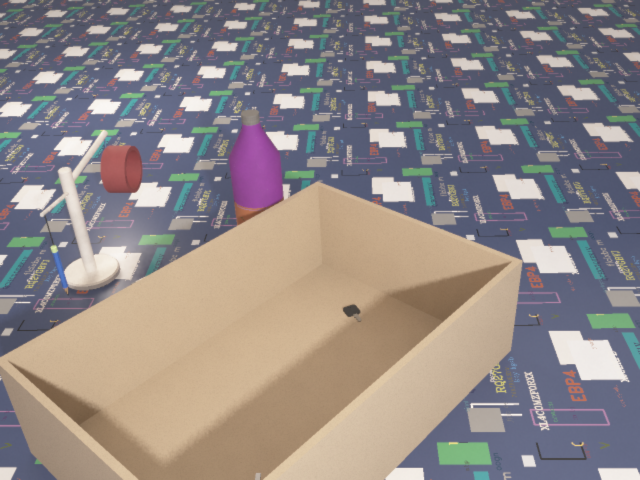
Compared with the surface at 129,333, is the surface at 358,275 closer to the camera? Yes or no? No.
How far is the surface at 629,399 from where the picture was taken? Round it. 3 ft.
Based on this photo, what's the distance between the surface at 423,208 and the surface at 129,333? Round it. 2 ft.
